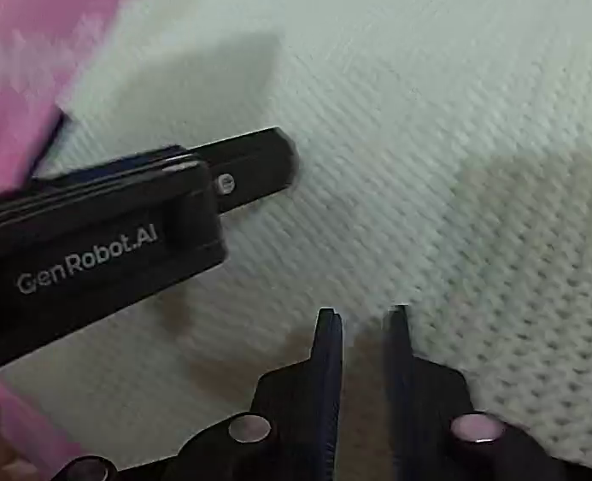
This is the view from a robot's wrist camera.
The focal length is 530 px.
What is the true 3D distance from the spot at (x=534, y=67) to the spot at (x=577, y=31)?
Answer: About 2.1 cm, straight-line.
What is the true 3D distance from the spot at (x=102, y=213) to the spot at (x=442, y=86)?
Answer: About 10.7 cm, straight-line.
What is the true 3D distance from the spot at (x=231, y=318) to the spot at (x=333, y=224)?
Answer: About 4.4 cm, straight-line.
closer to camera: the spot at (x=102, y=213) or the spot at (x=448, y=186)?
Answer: The spot at (x=102, y=213), I think.
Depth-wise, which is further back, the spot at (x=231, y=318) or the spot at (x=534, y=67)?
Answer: The spot at (x=231, y=318), by depth.
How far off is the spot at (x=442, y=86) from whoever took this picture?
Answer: Its depth is about 15.5 cm.
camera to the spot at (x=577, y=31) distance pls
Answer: Roughly 14.0 cm.
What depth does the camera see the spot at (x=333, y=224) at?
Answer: Roughly 15.8 cm from the viewpoint.
